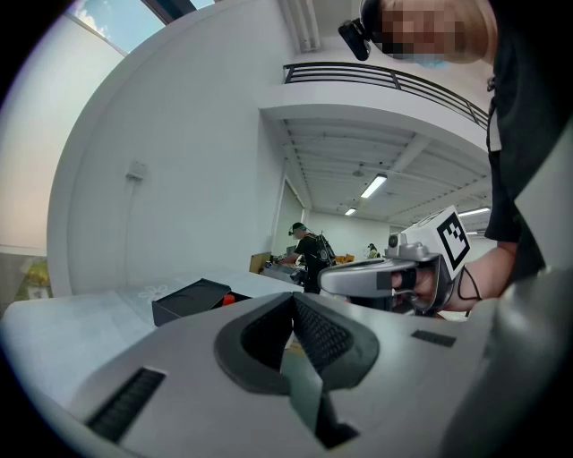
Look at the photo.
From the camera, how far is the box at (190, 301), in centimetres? 33.5 centimetres
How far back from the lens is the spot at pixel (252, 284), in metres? 0.732 metres
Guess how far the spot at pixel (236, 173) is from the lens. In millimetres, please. 1208 millimetres
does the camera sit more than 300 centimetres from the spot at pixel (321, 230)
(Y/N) Y
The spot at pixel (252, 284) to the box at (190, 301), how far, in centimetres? 42.2 centimetres
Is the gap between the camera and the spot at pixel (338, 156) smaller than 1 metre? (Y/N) N
